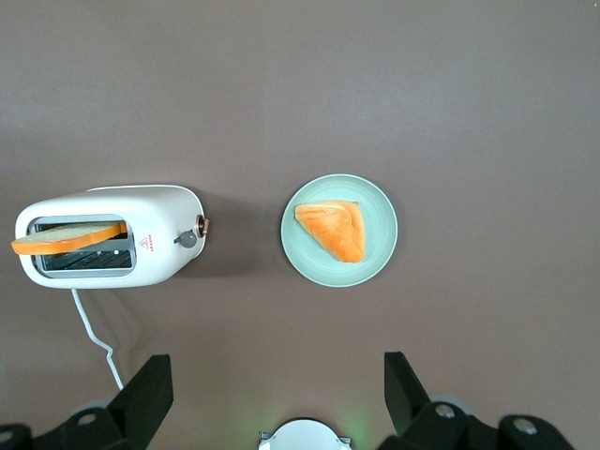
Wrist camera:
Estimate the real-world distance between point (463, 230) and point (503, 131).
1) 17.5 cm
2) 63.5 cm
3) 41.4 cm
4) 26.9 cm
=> 1
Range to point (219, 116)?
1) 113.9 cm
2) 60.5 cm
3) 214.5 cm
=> 2
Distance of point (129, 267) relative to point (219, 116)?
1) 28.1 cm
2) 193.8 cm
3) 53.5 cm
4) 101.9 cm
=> 1
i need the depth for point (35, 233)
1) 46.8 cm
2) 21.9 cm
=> 1
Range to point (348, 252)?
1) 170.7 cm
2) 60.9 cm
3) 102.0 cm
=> 2
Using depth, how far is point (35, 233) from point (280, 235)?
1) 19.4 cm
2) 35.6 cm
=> 2
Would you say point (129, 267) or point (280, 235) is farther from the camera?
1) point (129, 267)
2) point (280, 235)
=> 2
